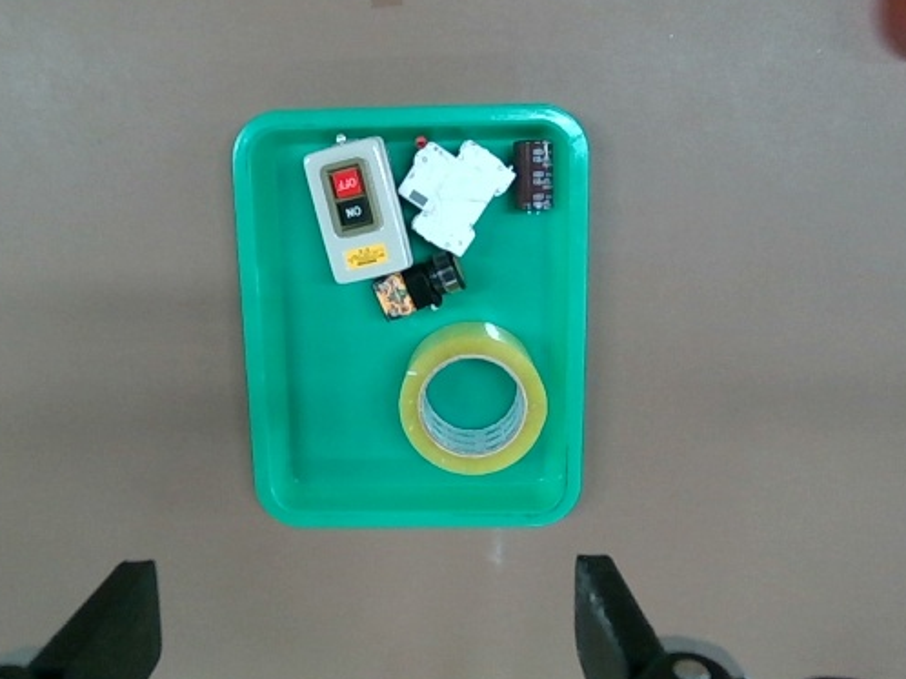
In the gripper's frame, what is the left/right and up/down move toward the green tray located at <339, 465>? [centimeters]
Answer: Left 5.5 centimetres and down 11.1 centimetres.
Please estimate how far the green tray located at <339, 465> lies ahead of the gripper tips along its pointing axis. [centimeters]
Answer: About 42.5 centimetres.
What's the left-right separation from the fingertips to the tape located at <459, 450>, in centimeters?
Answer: Right 4.4 centimetres.
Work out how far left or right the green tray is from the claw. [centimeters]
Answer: Left 5.5 centimetres.
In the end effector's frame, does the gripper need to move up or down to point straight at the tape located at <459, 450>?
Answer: Down.
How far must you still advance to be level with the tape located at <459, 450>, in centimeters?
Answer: About 37.8 centimetres.
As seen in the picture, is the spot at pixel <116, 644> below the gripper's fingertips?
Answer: Yes.
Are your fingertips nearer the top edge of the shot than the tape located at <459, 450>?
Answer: No.
